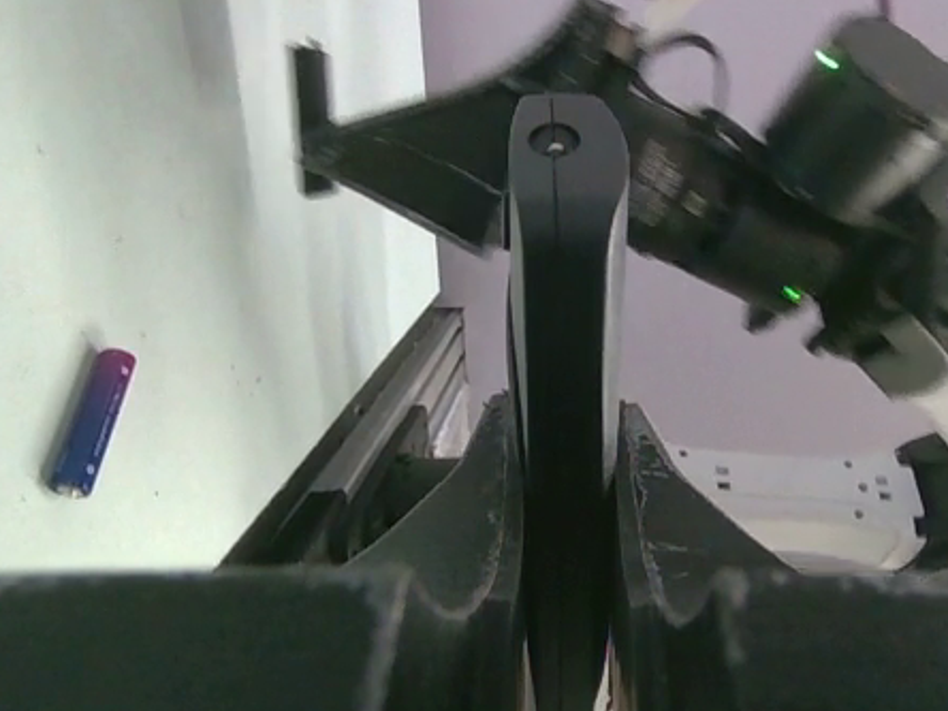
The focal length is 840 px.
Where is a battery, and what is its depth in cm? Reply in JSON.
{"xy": [77, 460], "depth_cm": 22.7}
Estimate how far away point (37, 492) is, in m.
0.216
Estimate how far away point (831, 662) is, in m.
0.038
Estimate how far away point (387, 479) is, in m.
0.521
